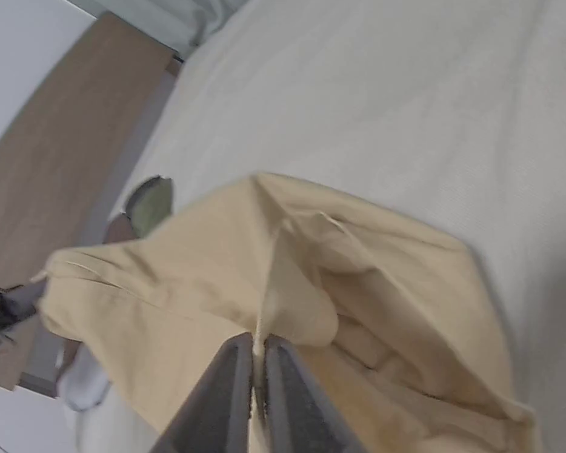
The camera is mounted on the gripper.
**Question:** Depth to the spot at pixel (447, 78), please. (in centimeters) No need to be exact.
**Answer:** 21 centimeters

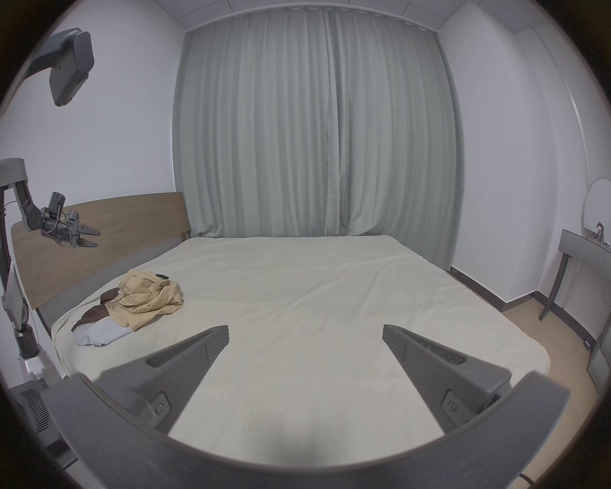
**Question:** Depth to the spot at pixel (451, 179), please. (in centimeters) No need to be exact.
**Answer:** 120 centimeters

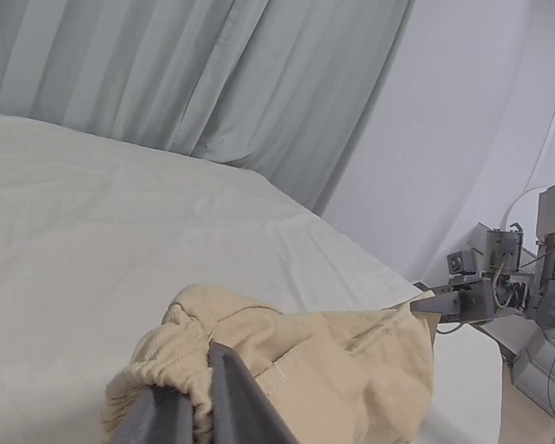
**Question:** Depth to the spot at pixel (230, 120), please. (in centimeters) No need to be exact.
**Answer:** 144 centimeters

